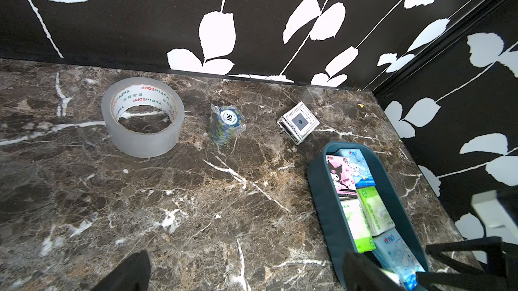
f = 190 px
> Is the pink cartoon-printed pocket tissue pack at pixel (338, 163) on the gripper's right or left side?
right
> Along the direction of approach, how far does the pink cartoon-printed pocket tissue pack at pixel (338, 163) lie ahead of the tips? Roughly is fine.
about 24 cm
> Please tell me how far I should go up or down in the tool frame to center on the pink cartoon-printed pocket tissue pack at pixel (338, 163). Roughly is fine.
down 9 cm
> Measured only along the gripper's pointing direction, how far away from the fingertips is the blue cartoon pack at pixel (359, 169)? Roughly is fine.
about 25 cm
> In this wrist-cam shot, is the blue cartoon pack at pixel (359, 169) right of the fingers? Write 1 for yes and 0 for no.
1
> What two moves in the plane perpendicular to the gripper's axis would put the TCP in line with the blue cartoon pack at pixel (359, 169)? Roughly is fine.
right 21 cm / down 10 cm
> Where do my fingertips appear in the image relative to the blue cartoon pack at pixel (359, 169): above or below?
below
